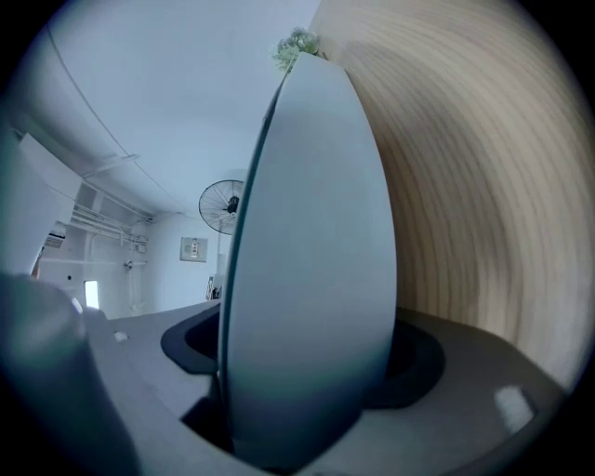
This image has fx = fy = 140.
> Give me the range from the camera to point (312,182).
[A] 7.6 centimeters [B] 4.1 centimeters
[A] 7.6 centimeters
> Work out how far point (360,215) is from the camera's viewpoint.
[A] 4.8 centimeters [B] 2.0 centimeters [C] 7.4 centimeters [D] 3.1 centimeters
[C] 7.4 centimeters
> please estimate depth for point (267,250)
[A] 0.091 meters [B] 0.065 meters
[B] 0.065 meters
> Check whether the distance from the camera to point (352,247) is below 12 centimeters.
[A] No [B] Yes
[B] Yes
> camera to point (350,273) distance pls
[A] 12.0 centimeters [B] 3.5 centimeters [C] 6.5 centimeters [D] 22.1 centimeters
[C] 6.5 centimeters
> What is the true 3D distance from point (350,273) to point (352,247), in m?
0.013 meters
